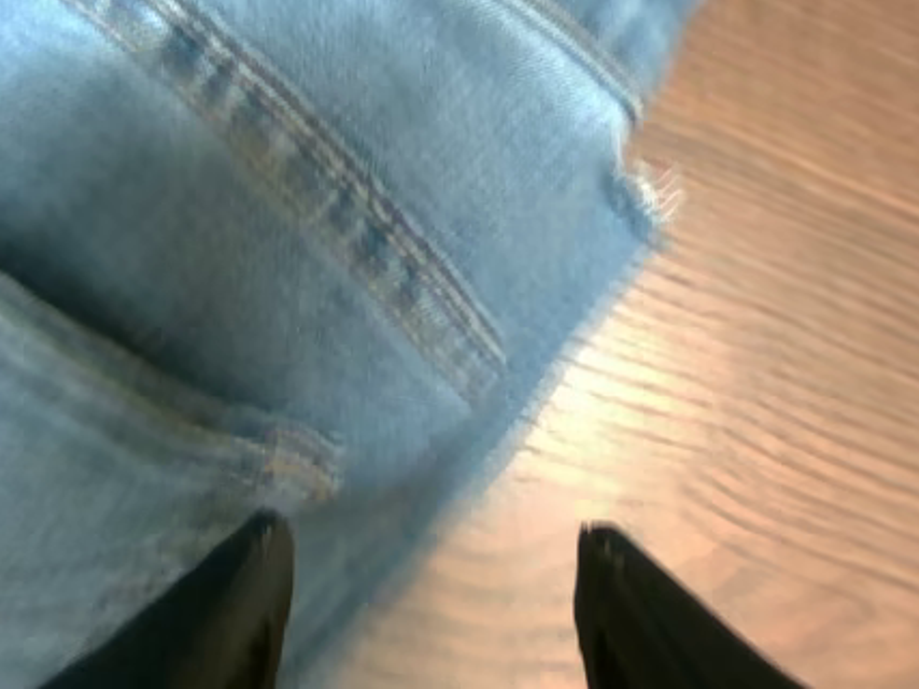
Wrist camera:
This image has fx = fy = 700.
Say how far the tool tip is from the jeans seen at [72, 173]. 7.2 cm.
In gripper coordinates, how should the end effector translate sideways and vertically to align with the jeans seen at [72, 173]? Left: 5.0 cm; up: 4.6 cm.
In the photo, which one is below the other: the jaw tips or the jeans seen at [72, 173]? The jaw tips.
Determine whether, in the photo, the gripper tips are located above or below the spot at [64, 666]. Above.
